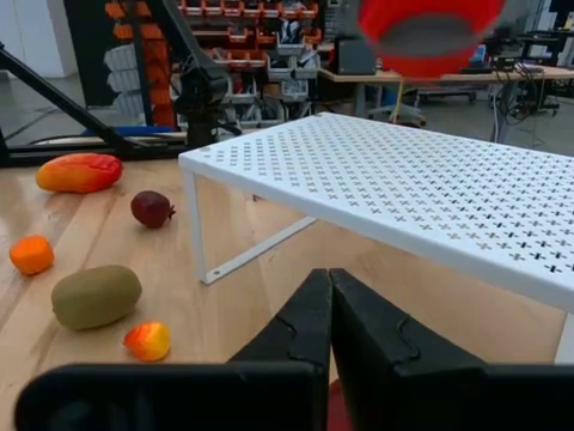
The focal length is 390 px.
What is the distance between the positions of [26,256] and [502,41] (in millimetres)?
3397

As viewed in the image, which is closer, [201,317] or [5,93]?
[201,317]

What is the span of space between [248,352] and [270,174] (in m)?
0.23

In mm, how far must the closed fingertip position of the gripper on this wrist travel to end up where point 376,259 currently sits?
339

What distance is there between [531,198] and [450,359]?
0.785 ft

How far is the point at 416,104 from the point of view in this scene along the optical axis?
422.5 centimetres

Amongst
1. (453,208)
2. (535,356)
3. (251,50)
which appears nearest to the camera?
(453,208)

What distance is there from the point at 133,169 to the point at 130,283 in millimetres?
393

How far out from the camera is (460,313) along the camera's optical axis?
355mm

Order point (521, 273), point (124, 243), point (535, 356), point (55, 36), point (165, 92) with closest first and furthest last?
1. point (521, 273)
2. point (535, 356)
3. point (124, 243)
4. point (165, 92)
5. point (55, 36)

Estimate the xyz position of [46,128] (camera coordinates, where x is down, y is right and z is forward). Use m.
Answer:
(-0.785, -2.185, 3.503)

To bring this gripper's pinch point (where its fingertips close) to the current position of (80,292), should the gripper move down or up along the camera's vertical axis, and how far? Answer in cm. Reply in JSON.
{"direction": "down", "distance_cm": 4.4}

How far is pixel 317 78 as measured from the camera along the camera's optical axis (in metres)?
2.38

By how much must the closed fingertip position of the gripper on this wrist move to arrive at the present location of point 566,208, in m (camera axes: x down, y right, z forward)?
(-0.023, 0.162, 0.128)

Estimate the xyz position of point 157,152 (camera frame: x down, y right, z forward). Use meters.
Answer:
(-0.117, -0.242, 0.723)

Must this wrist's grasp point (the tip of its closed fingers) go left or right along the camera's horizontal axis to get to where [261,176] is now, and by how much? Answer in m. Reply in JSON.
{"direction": "left", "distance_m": 0.030}

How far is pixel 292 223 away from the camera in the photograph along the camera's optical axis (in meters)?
0.51

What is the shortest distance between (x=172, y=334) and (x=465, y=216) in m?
0.25

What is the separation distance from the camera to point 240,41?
223.2 centimetres

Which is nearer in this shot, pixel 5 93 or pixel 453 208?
pixel 453 208

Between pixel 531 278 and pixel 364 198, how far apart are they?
106mm

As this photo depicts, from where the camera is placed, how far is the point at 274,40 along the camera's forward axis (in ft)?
7.28

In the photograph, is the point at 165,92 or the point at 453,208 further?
the point at 165,92

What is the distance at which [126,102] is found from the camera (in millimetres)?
2696

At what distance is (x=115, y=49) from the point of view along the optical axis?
2537 mm

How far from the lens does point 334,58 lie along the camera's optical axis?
2.32 m

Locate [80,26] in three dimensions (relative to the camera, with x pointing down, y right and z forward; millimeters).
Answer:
(-1844, -2021, 3785)
